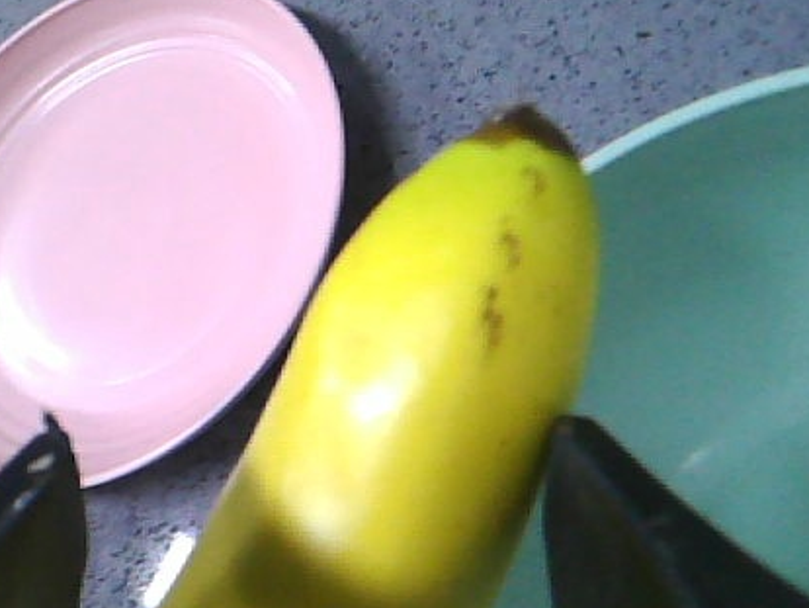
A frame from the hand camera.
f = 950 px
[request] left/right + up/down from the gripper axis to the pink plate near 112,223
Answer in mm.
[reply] left: 67mm, down: 54mm
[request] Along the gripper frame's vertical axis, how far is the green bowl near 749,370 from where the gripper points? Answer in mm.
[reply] down: 40mm
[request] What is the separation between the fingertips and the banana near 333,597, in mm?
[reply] around 13mm
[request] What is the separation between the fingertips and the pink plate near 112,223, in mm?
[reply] around 262mm
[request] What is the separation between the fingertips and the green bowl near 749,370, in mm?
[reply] around 156mm
